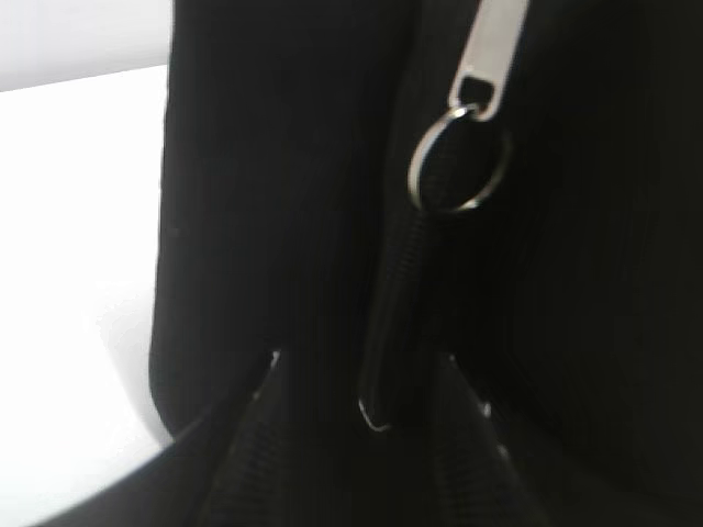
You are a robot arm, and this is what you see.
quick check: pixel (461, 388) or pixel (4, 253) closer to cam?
Pixel (461, 388).
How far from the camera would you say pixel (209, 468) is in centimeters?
7.4 cm.
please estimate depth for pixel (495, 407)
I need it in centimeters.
9.1 cm.
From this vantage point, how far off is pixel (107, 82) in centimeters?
33.4 cm.
